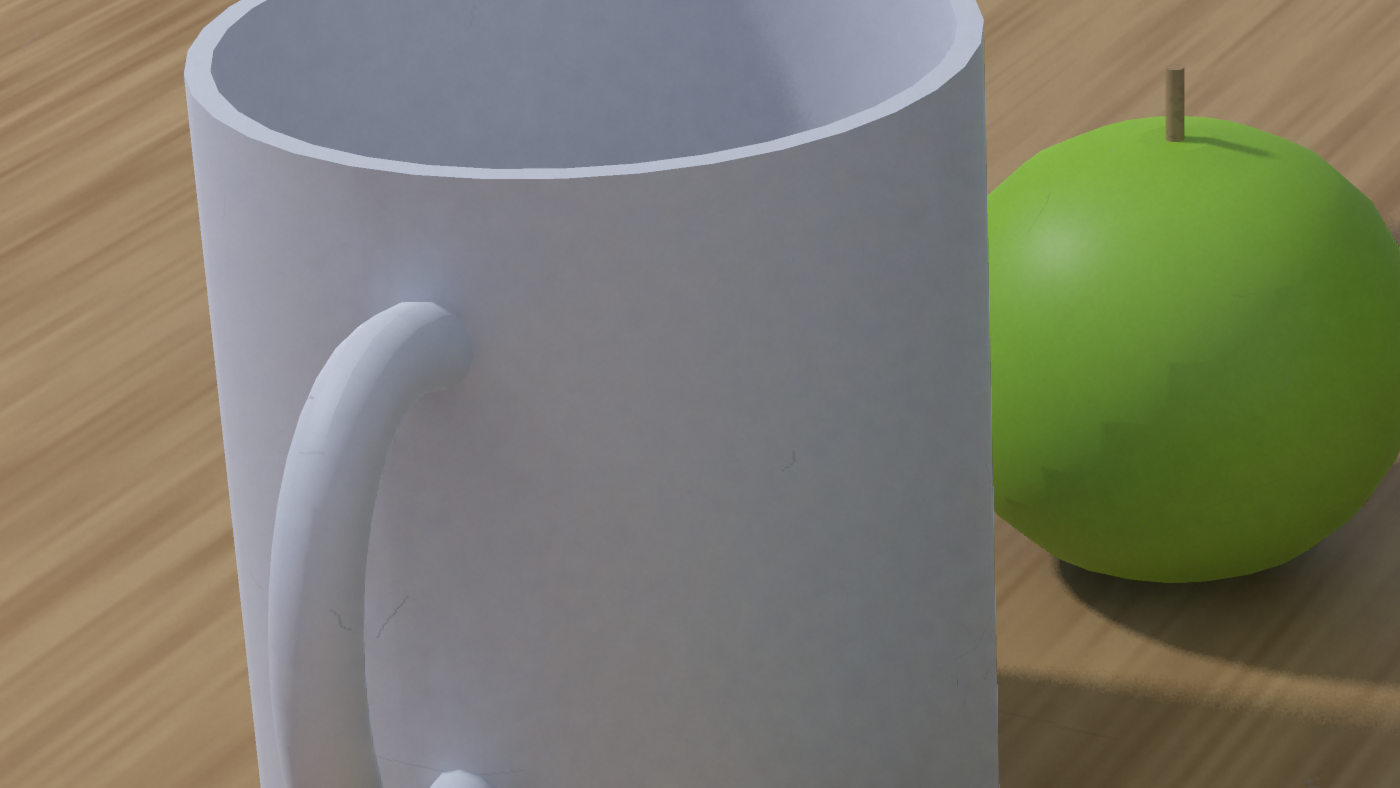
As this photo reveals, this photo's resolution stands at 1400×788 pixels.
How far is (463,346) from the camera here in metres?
0.42

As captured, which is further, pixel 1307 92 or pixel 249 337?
pixel 1307 92

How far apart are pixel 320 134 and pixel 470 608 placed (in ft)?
0.26

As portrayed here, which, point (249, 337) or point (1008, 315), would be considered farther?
point (1008, 315)

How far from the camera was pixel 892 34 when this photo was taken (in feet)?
1.57

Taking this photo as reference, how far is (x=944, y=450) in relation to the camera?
0.45 meters

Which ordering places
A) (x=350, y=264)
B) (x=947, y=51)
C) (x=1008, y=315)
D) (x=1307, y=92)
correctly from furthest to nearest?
(x=1307, y=92) > (x=1008, y=315) > (x=947, y=51) > (x=350, y=264)

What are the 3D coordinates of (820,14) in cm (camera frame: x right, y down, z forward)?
(1.5, -4.7, 48.7)

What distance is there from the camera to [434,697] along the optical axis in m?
0.44

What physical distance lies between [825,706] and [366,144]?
0.10 metres

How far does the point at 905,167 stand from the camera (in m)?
0.43

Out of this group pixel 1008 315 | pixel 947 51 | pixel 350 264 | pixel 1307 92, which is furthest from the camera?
pixel 1307 92

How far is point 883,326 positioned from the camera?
1.421ft

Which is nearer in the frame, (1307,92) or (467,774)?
(467,774)

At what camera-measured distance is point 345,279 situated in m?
0.42

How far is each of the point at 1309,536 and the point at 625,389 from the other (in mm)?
139

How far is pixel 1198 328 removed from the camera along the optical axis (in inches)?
19.97

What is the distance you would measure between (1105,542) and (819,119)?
7.3 centimetres

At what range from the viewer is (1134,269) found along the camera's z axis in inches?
20.09

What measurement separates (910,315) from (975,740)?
0.202 feet

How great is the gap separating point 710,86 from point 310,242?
8.8 cm

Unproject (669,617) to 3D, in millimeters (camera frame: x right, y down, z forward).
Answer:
(-3, 25, 433)

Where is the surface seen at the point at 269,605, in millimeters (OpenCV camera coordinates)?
(-44, 22, 402)
